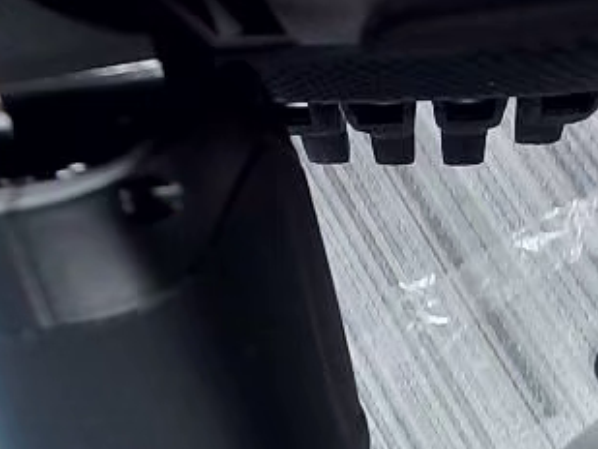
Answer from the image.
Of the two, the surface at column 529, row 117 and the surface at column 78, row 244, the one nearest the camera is the surface at column 78, row 244.
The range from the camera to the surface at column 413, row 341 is 60.2 centimetres.
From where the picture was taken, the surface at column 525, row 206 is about 57.3 centimetres away.
